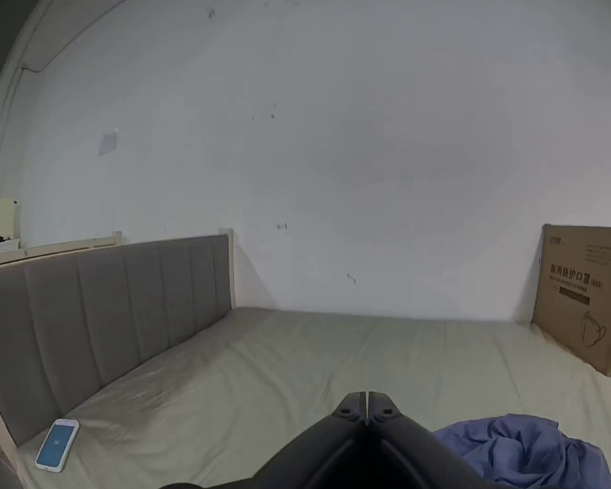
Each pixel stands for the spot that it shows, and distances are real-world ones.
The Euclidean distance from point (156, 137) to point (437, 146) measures 156.6 centimeters.
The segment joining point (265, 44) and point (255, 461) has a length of 173.6 centimeters.
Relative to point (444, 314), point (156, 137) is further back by 37.7 centimeters.
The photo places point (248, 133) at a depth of 131.9 centimeters.
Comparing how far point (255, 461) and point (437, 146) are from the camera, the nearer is point (255, 461).
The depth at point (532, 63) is 89.0 centimeters.
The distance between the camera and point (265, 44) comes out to 128.3 centimeters.
